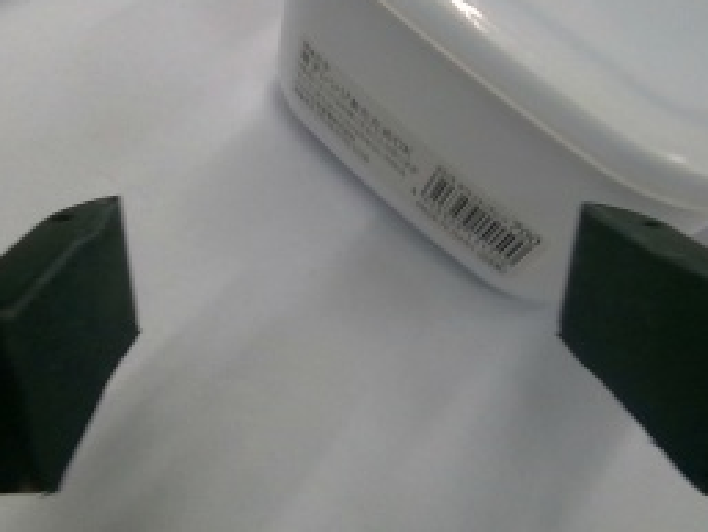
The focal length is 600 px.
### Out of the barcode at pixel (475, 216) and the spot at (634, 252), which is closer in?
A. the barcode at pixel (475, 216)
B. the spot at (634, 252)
B

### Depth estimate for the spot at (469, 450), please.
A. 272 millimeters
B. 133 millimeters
B

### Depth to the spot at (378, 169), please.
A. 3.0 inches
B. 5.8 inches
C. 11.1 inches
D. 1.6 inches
B

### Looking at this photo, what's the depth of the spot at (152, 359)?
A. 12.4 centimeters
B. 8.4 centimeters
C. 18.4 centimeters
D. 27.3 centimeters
A

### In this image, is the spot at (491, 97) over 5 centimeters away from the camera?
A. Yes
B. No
A

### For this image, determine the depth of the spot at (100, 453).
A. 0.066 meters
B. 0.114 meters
B

